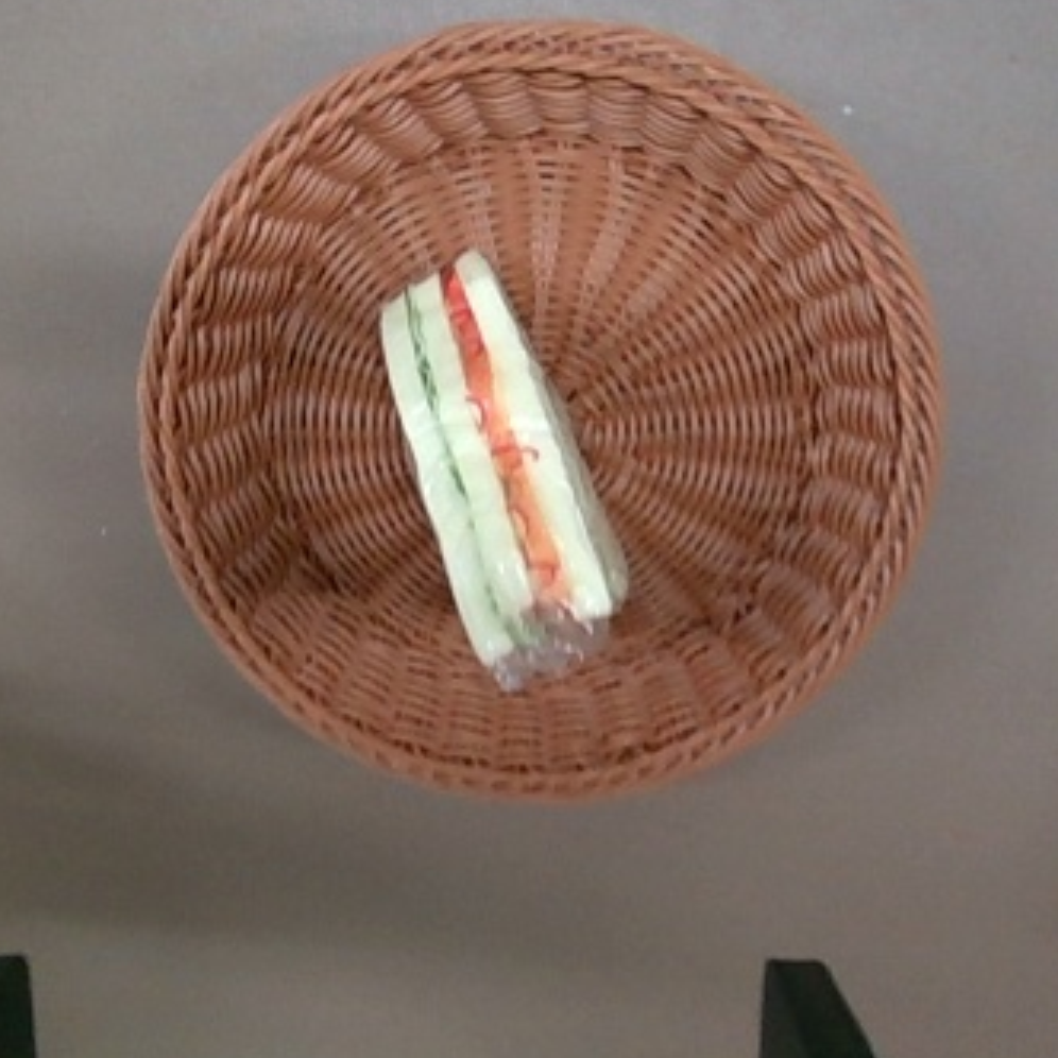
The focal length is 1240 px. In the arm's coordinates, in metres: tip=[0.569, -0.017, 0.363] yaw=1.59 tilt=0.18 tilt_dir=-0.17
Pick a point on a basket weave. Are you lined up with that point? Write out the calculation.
Basket weave: pixel (715, 285)
Going straight down, the gripper lands at: (484, 468)
Gap right in the picture ≈ 0.086 m
Gap up in the picture ≈ 0.052 m
Picture right, in the arm's axes = (cos(yaw), sin(yaw)) = (cos(1.59), sin(1.59)) = (-0.019, 1.000)
Picture up, in the arm's axes = (-sin(yaw), cos(yaw)) = (-1.000, -0.019)
Move = gap right × picture right + gap up × picture up = 0.086 × (-0.019, 1.000) + 0.052 × (-1.000, -0.019) = (-0.054, 0.085) m
Target = tip + move = (0.569, -0.017) + (-0.054, 0.085) = (0.515, 0.068) m
Length of the move = √((-0.054)² + 0.085²) = 0.101 m
Lined up (within 0.02 m)? 0.101 ≥ 0.02, so no
